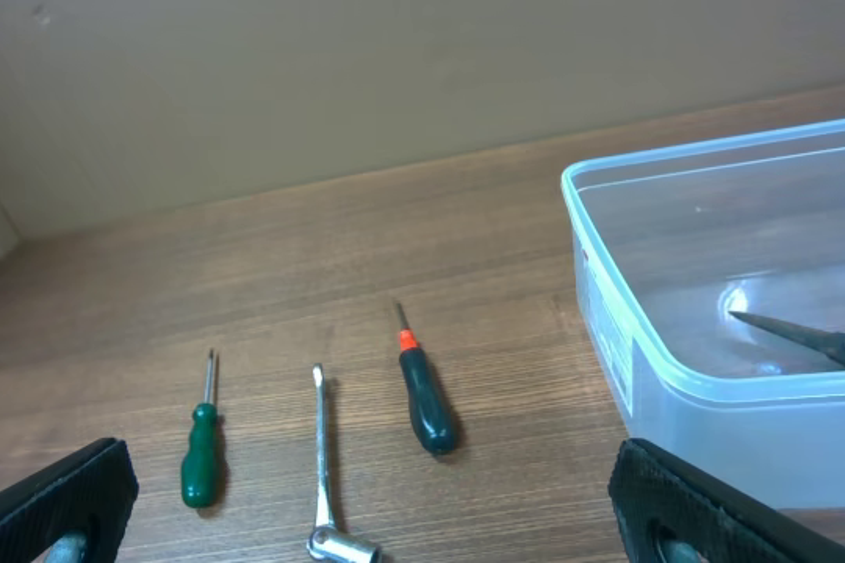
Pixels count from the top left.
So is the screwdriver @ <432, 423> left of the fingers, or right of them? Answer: Right
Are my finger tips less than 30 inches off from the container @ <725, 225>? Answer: Yes
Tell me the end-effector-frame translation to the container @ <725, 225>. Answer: 0.217 metres right, 0.034 metres down, 0.227 metres forward
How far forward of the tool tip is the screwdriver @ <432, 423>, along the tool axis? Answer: Approximately 0.144 metres
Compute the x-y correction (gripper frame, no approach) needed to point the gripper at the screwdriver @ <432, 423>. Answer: 0.031 metres right, 0.118 metres down
